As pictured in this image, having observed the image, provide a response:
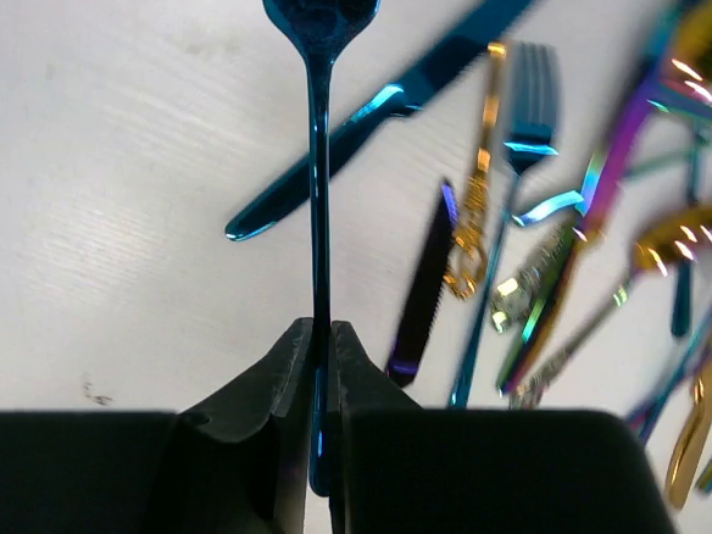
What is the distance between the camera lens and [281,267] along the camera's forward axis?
9.44 inches

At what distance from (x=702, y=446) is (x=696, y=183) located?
193mm

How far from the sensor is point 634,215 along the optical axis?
0.262 meters

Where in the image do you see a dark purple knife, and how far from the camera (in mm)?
[426,282], 254 mm

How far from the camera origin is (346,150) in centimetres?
22.3

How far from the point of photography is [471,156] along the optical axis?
23.6 cm

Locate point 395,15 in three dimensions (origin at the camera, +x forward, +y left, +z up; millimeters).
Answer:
(208, -17, 109)

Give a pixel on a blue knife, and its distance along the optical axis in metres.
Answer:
(371,111), 0.219 metres

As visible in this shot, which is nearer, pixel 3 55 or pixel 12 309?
pixel 3 55

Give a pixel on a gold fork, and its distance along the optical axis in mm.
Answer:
(483, 183), 241 mm

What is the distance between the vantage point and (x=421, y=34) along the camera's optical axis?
21.2 centimetres

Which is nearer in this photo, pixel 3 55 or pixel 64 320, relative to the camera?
pixel 3 55

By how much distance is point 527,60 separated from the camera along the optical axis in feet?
0.730

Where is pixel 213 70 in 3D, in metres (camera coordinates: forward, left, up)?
(0.203, 0.061, 0.085)

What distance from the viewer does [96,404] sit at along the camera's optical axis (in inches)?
9.86

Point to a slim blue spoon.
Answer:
(318, 159)

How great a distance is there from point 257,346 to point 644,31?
244 mm

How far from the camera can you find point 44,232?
21.5 cm

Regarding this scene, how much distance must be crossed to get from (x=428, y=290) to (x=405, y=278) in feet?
0.048

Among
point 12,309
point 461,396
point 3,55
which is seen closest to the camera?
point 3,55

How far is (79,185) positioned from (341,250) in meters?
0.125
